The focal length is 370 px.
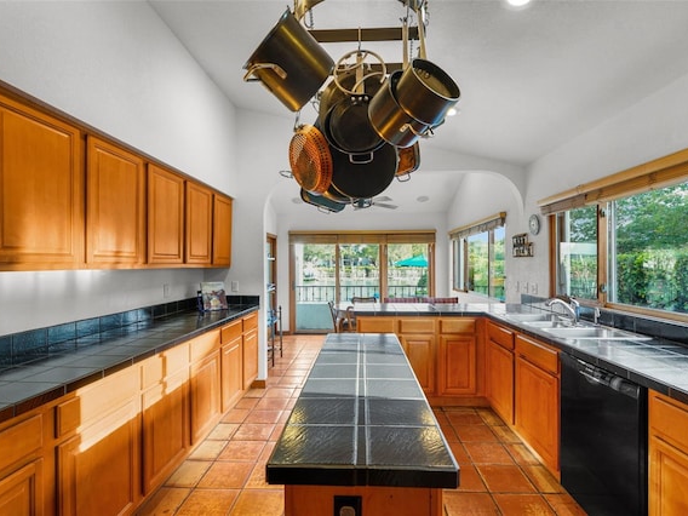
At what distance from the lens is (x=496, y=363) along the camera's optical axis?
3.14 metres

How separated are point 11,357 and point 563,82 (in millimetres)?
3429

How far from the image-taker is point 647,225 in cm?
240

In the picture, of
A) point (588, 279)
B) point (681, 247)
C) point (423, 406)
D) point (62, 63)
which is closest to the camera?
point (423, 406)

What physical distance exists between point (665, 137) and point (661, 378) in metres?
1.44

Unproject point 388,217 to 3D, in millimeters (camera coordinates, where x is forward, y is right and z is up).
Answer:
(7149, 857, 782)

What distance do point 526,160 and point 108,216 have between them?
3617 mm

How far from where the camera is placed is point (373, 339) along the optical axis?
7.68 ft

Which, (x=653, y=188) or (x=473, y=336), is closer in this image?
(x=653, y=188)

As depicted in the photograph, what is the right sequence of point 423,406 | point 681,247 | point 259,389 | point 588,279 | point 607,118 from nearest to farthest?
point 423,406 < point 681,247 < point 607,118 < point 588,279 < point 259,389

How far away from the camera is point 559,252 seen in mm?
3391

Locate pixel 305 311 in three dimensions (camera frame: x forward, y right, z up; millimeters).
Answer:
(7138, -725, -1032)

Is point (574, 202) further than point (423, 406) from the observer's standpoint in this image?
Yes

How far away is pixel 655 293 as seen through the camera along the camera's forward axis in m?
2.31

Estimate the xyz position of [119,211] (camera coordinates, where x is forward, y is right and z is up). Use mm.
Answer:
(2322, -1376, 286)

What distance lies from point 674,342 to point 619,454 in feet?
2.83

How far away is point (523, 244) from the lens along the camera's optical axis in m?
3.88

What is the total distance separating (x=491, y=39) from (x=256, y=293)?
10.3 feet

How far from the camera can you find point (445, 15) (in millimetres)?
1953

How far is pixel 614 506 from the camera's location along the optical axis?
5.54 feet

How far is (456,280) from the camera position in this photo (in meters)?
6.84

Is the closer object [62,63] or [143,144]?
[62,63]

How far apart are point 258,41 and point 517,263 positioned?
10.9 ft
